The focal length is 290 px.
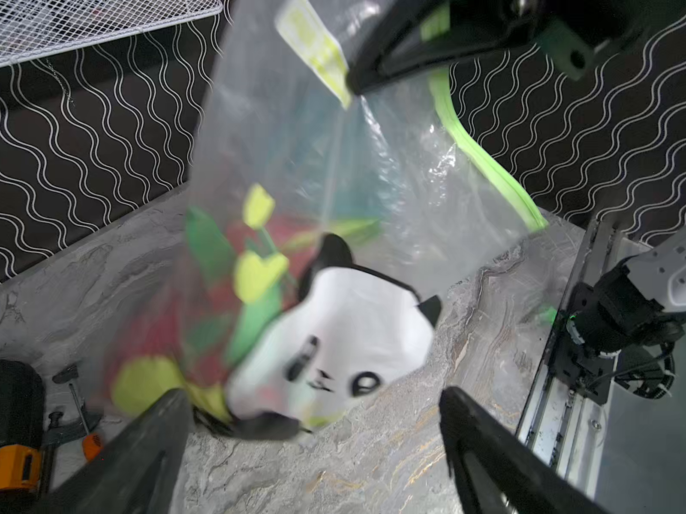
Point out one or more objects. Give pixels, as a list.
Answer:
- dragon fruit (161, 329)
- zip-top bag (357, 177)

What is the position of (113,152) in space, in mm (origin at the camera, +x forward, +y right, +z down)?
(490, -427, -182)

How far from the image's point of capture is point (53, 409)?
348mm

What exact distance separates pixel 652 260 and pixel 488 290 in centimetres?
20.4

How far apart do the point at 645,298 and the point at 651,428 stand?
18.7cm

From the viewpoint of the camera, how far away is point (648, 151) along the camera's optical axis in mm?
565

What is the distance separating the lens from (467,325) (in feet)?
1.64

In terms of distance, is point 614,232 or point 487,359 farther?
point 614,232

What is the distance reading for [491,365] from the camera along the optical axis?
1.528 feet

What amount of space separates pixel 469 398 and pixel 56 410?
505 millimetres

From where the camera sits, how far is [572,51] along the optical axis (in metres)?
0.13

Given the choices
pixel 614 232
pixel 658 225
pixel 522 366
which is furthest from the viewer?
pixel 614 232

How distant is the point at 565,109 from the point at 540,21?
621 mm

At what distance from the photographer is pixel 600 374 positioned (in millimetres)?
466

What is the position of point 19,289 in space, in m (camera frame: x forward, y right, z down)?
(0.432, -0.539, 0.051)

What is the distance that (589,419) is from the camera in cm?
44.0

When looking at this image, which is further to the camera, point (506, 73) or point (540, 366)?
point (506, 73)

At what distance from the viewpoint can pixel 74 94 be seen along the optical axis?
0.41 meters
